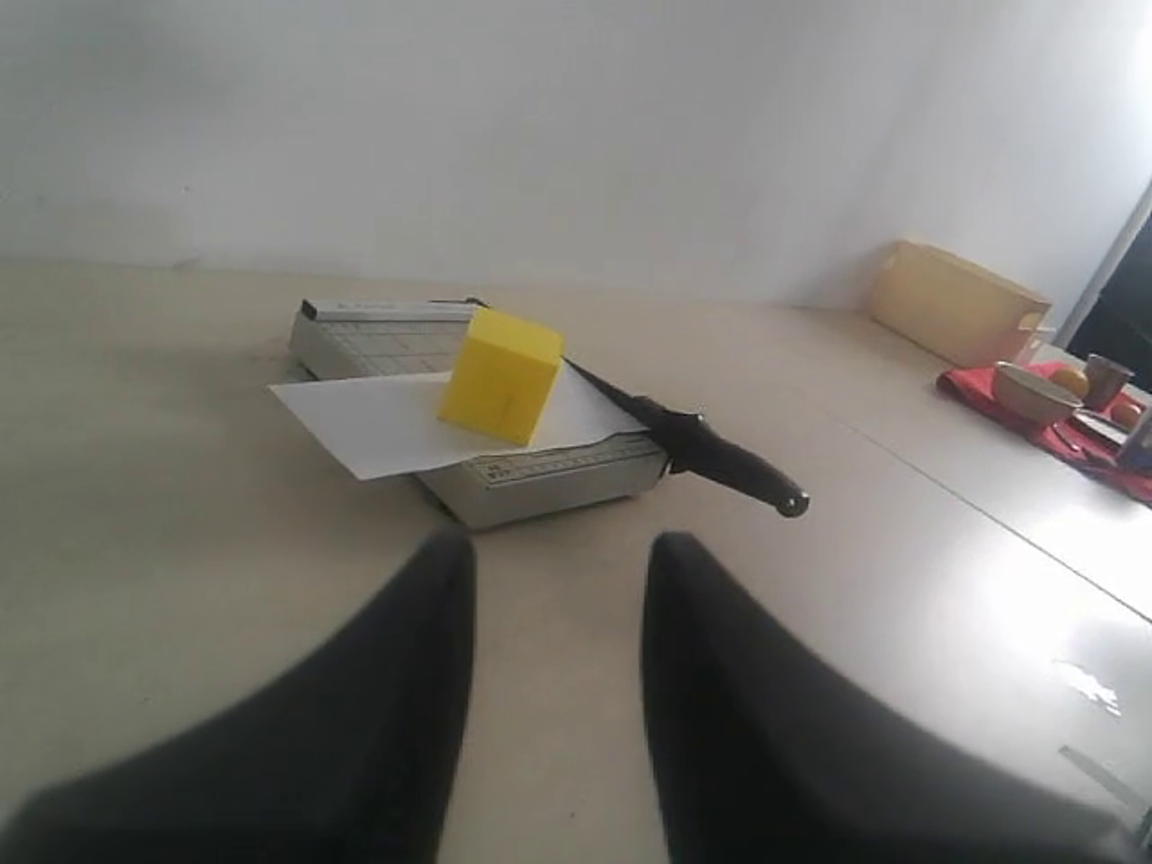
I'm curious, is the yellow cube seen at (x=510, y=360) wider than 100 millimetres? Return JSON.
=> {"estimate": false}
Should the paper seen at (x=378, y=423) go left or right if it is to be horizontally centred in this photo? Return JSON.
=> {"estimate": "right"}
